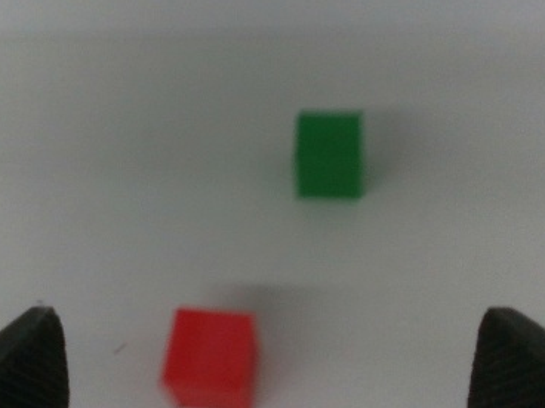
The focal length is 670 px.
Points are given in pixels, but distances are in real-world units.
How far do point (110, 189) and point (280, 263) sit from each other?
16.0 cm

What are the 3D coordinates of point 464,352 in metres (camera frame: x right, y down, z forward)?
(0.125, 0.097, 0.454)

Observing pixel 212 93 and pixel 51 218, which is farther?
pixel 212 93

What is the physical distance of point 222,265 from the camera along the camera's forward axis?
1.643ft

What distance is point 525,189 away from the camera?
1.754 ft

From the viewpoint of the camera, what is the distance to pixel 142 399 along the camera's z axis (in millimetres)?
439

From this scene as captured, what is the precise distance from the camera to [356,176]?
1.682ft

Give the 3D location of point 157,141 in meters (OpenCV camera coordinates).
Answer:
(-0.101, -0.055, 0.581)

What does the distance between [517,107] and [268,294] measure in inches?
10.99

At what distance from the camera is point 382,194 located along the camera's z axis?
53.6 centimetres

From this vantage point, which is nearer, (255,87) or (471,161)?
(471,161)

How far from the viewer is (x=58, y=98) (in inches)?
24.35

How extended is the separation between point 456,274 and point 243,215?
16.3 cm

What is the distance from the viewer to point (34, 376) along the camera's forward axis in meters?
0.102

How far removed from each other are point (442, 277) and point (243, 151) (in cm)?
19.2

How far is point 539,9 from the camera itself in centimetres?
64.3

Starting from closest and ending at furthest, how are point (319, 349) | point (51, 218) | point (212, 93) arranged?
1. point (319, 349)
2. point (51, 218)
3. point (212, 93)

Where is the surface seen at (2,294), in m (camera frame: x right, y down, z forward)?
(-0.202, 0.068, 0.492)

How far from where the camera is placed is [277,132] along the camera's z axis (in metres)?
0.582

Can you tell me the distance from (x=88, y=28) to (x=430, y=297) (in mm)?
436

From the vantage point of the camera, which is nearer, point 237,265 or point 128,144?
point 237,265

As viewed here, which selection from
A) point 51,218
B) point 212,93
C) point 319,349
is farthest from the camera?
point 212,93

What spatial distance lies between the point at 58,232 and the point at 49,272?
0.037m
